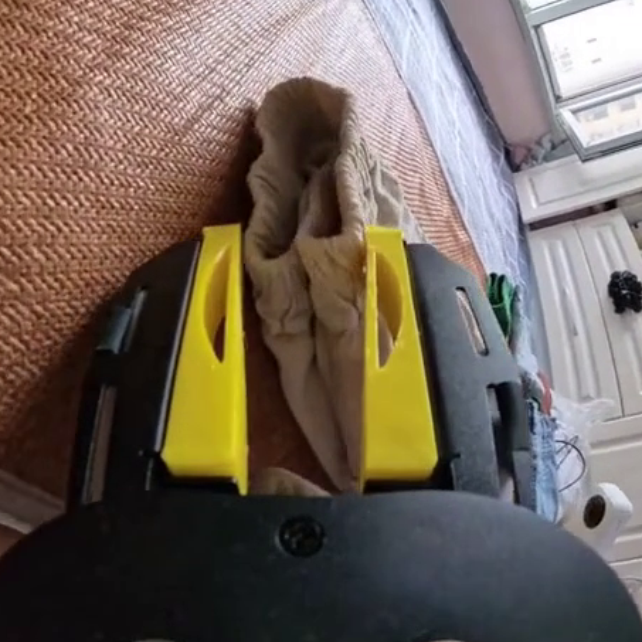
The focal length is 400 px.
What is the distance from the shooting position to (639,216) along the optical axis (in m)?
3.096

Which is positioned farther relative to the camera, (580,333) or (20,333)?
(580,333)

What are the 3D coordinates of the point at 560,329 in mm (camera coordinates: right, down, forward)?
(1939, 147, 2960)

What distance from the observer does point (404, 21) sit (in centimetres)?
140.5

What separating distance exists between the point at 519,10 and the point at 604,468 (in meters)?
3.928

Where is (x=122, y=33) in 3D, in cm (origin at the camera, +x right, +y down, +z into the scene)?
(-16.2, -22.3, 23.8)

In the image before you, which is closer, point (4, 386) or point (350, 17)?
point (4, 386)

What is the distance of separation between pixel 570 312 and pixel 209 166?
341.8cm

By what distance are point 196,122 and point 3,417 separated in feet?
0.921

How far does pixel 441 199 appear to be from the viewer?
1.294m

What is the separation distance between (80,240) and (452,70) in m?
3.215

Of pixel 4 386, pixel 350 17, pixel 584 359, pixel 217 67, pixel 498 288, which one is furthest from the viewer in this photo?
pixel 584 359

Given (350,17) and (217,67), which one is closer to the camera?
(217,67)

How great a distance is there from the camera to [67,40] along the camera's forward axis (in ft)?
0.649

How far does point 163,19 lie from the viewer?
0.276 metres

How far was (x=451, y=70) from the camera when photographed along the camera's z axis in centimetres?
249.8

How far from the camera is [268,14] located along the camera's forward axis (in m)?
0.449

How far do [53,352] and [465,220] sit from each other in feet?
5.524

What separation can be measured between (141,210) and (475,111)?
3.702 meters

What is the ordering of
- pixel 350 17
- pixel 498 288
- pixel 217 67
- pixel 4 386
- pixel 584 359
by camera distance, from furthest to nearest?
pixel 584 359, pixel 498 288, pixel 350 17, pixel 217 67, pixel 4 386

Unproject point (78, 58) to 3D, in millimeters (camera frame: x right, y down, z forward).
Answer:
(-174, -176, 208)

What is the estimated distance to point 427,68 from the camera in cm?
163.5

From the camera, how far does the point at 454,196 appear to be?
148.4 cm
